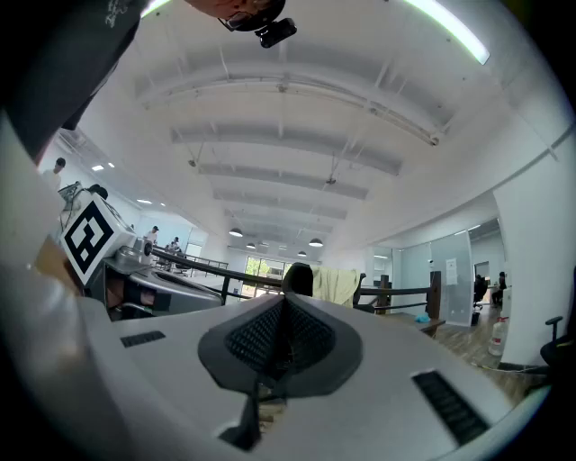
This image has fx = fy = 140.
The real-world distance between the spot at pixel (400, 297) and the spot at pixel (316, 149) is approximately 4.80 m.
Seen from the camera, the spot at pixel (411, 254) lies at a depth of 3.38 m.
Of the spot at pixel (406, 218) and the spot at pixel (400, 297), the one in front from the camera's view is the spot at pixel (406, 218).
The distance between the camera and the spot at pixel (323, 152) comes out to 2.58 m.
